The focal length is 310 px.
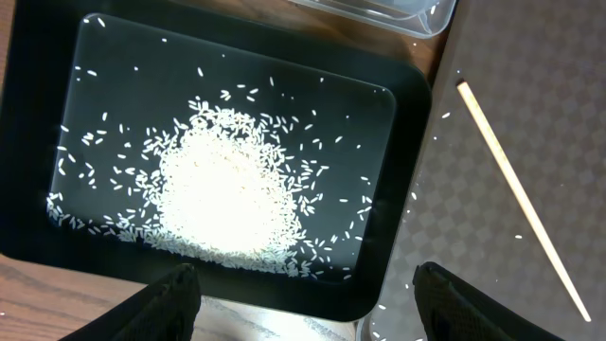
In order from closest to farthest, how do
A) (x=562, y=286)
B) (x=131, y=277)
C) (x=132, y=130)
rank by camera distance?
1. (x=131, y=277)
2. (x=132, y=130)
3. (x=562, y=286)

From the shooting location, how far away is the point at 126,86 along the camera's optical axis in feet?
0.757

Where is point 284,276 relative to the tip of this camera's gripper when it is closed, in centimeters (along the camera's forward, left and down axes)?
(15.7, 1.6, 5.2)

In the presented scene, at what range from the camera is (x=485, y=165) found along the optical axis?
25.5 centimetres

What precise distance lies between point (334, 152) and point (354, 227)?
6.4 cm

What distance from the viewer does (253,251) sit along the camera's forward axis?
0.248 meters

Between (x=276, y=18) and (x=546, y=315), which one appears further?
(x=546, y=315)

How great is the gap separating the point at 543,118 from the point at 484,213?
92 mm

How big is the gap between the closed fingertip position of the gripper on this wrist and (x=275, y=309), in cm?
13.5

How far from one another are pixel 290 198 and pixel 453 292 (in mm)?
179

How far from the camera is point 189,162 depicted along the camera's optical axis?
23.9 centimetres

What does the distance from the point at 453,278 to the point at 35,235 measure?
28.1 centimetres

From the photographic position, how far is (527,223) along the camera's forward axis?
0.262m

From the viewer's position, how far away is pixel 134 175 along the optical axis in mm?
237

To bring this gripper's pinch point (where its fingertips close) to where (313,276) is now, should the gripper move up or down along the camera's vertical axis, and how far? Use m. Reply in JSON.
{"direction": "down", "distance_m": 0.053}

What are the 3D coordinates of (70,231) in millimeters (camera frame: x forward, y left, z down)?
(238, 184, 47)

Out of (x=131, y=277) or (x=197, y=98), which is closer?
(x=131, y=277)

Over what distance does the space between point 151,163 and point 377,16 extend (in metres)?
0.209

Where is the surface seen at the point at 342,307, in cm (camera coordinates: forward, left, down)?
(23.3, -2.8, 10.3)

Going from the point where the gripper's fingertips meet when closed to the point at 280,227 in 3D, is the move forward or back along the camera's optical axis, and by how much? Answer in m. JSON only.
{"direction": "forward", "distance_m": 0.153}

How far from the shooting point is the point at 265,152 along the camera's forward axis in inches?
9.52

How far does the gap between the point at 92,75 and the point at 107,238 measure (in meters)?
0.126

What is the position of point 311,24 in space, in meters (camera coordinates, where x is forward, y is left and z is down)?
(0.238, -0.005, -0.114)

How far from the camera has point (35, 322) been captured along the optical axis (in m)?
0.248

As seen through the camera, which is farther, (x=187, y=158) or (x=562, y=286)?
(x=562, y=286)

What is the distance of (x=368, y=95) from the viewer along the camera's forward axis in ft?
0.797

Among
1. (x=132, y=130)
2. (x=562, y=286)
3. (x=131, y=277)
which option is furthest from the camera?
(x=562, y=286)
